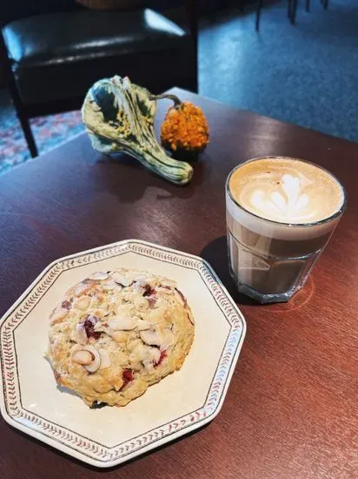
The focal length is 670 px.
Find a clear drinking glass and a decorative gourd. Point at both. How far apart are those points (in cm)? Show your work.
Clear drinking glass: at (274, 249), depth ≈ 49.9 cm
Decorative gourd: at (129, 126), depth ≈ 65.1 cm
Offset in the image plane ≈ 16.6 cm
Depth offset = 65.1 - 49.9 = 15.2 cm
Total distance = √(offset in the image plane² + depth offset²) = √(16.6² + 15.2²) = 22.5 cm
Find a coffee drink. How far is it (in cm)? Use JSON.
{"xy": [278, 223], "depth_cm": 47.6}
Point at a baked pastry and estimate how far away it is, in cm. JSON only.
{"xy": [118, 334], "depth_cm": 46.0}
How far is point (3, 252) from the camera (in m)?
0.577
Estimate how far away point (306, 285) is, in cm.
54.2
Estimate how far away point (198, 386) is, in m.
0.460
